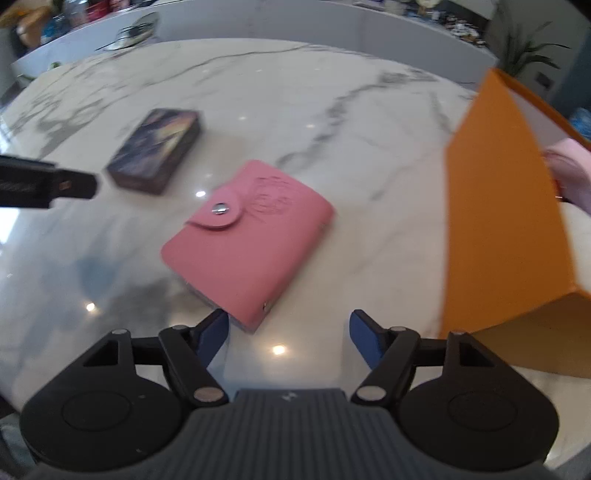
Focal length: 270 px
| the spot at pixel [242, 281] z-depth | 5.9 inches |
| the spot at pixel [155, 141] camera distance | 7.9 inches |
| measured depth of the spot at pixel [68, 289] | 6.4 inches |
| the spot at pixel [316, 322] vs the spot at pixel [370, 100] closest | the spot at pixel [316, 322] |
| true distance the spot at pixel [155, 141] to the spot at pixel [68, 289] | 5.6 inches |
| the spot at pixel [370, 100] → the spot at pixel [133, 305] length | 12.7 inches |
